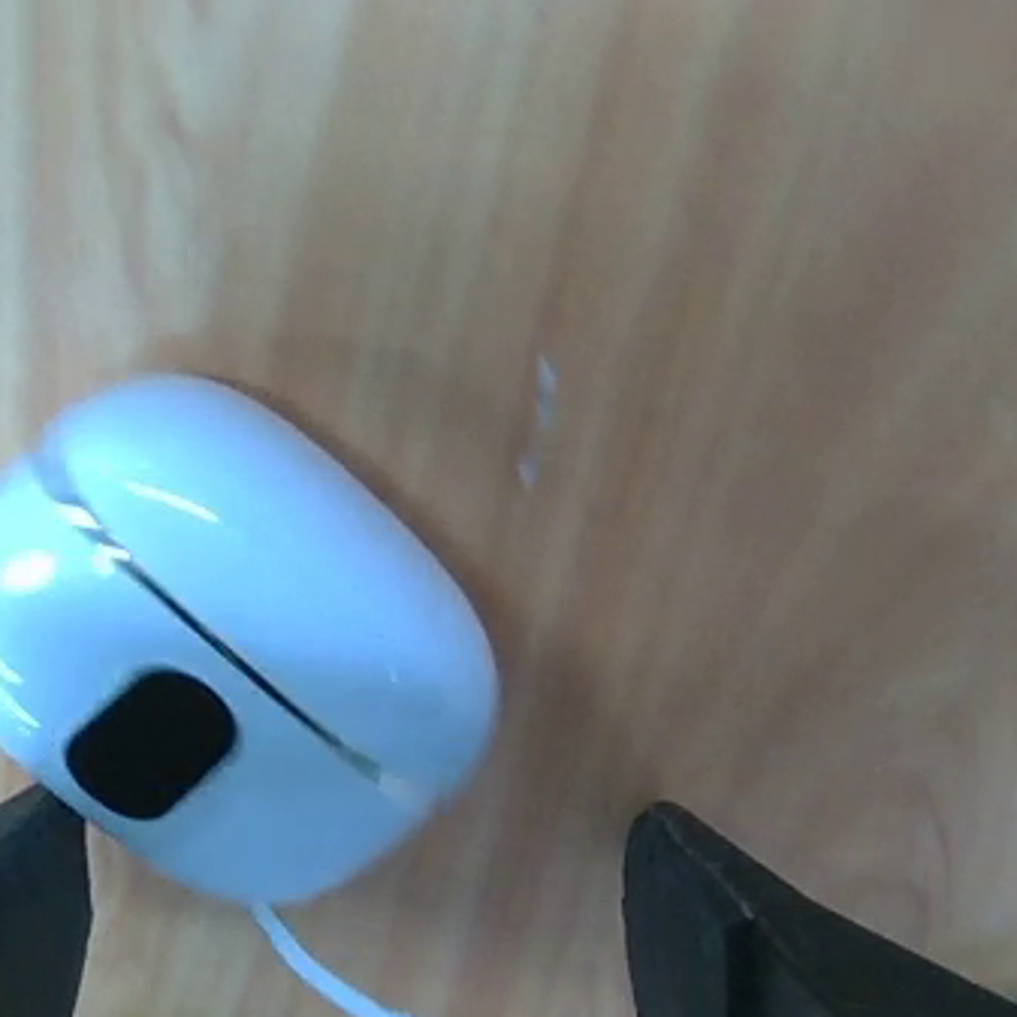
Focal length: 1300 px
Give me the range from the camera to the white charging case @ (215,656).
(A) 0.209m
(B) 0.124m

B

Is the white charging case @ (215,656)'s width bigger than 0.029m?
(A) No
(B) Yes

B

